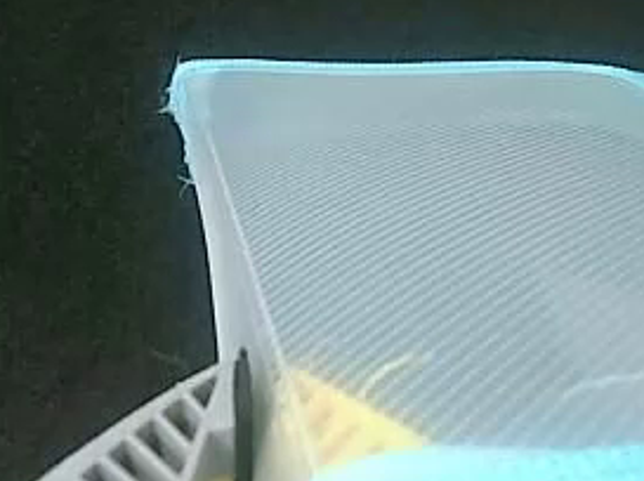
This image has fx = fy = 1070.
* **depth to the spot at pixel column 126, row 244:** 0.248 meters
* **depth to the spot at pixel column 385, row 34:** 0.280 meters
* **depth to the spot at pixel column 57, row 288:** 0.242 meters
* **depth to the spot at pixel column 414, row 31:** 0.281 meters
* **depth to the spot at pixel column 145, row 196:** 0.254 meters
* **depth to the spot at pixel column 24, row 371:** 0.233 meters
